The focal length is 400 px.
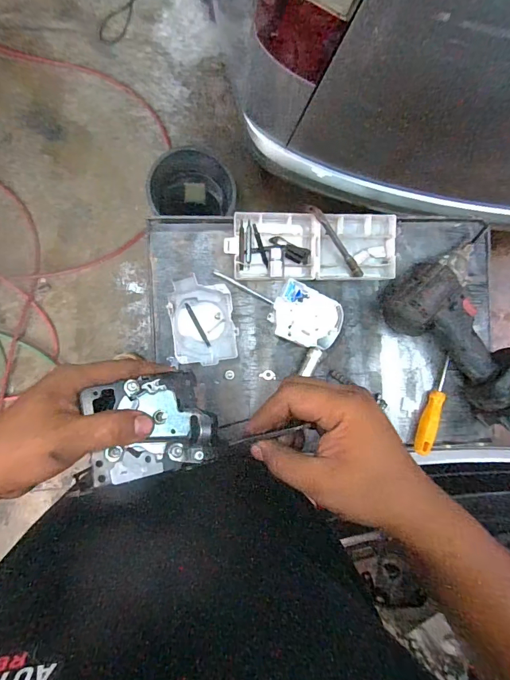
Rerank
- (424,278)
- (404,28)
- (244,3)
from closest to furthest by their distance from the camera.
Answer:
(424,278) → (404,28) → (244,3)

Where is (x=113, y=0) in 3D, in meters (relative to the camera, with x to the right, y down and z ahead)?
(-0.498, -1.178, 1.410)

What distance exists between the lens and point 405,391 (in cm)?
56.2

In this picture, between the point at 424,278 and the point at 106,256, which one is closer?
the point at 424,278

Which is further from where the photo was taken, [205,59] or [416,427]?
[205,59]

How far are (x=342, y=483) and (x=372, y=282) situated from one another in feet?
1.178

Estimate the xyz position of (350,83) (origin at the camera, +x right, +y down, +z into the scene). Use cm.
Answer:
(23.8, -64.5, 104.3)

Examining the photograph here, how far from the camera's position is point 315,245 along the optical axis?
20.78 inches

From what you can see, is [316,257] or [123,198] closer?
[316,257]

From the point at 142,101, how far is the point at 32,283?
72.3 cm

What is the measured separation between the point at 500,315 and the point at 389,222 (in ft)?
3.981

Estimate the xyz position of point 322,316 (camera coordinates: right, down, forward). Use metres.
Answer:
(0.086, -0.028, 0.516)

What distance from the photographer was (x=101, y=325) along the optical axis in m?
1.340

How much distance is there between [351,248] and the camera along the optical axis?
1.833 feet

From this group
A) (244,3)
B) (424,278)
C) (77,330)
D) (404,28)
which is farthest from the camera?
(77,330)

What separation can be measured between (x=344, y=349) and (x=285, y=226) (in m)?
0.183

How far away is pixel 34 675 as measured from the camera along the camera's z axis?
0.171 meters

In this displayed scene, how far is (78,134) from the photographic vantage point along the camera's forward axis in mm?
1307

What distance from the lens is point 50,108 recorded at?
131.4 centimetres

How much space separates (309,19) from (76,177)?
0.933 metres

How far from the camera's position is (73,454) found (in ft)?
0.856

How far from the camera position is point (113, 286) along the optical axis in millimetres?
1351

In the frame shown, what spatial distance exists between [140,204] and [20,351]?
630mm
